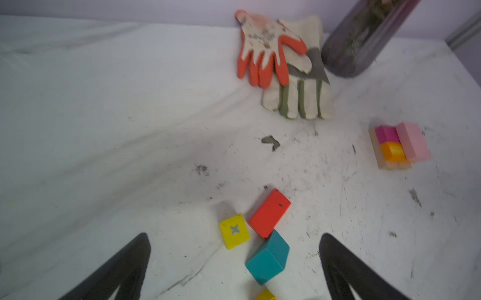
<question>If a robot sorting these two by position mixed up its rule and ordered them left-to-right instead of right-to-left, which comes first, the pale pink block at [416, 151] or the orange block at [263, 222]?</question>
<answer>The orange block.</answer>
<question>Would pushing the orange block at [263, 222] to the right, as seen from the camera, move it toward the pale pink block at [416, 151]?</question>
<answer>Yes.</answer>
